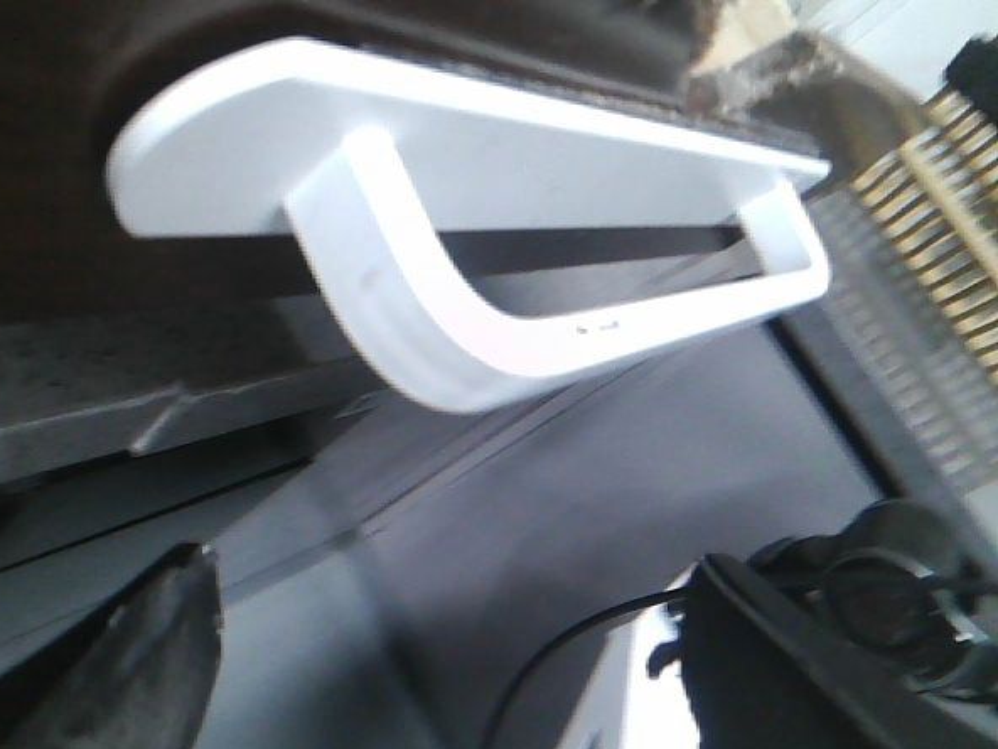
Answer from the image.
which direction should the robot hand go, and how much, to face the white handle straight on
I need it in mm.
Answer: Move 0 mm right and 42 mm up.
